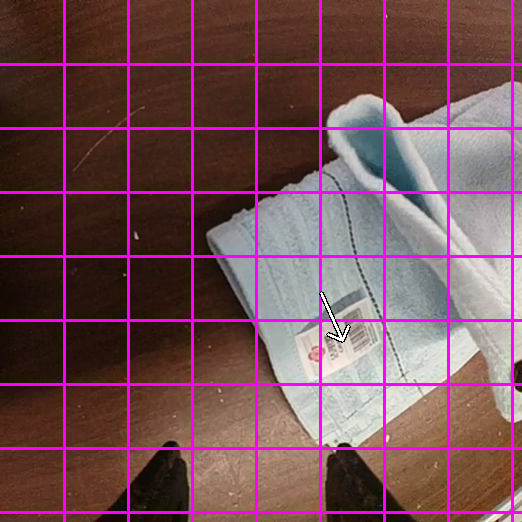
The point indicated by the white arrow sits 192 mm from the camera.
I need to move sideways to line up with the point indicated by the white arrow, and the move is 46 mm to the right.
